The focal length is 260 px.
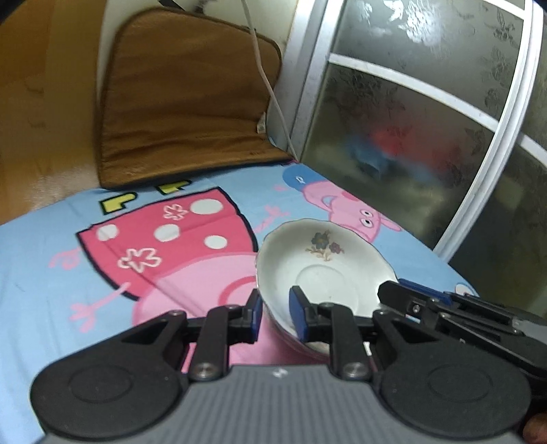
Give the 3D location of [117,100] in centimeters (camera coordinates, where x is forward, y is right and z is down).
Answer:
(29.6, -25.3, -20.9)

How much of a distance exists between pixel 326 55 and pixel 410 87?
0.21 m

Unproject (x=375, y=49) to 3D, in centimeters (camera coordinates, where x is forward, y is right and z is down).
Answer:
(40.8, 20.2, -39.5)

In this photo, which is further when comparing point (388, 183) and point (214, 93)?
point (388, 183)

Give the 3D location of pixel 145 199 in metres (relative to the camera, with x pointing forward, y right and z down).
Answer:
(0.305, -0.181, -0.047)

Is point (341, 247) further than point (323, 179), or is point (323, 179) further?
point (323, 179)

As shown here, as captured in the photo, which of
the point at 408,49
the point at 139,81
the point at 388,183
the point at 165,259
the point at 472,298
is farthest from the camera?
the point at 388,183

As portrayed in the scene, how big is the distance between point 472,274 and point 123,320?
552 mm

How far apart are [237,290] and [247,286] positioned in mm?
11

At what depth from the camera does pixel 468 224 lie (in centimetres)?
37.1

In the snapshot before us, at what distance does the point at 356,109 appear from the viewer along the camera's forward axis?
1.648ft

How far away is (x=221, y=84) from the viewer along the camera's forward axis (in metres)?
0.41

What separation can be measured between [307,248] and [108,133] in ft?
1.20

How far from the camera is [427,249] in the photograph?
0.36 m

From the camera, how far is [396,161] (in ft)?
1.61

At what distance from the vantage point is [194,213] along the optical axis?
299 millimetres

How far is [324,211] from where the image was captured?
0.37 m

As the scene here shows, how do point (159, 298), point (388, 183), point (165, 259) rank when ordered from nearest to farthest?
point (159, 298), point (165, 259), point (388, 183)

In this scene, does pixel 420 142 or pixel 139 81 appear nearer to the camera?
pixel 139 81

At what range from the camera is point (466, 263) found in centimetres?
39.7

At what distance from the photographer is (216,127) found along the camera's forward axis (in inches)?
18.67

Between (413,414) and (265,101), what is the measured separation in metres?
0.61

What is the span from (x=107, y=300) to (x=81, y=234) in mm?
110
